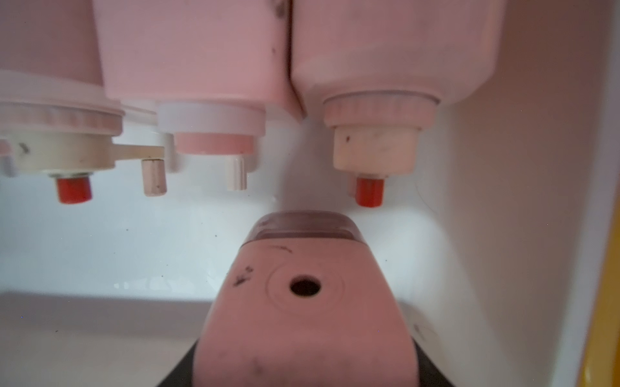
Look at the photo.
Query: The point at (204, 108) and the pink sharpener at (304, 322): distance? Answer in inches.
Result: ~2.3in
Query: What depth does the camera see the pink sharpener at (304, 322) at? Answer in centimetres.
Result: ~5.5cm
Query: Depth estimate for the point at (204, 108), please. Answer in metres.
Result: ~0.060m
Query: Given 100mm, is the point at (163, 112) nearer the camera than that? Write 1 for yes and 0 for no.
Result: 1
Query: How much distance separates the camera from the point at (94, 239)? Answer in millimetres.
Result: ~155mm
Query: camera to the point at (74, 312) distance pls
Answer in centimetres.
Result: ~16.4cm
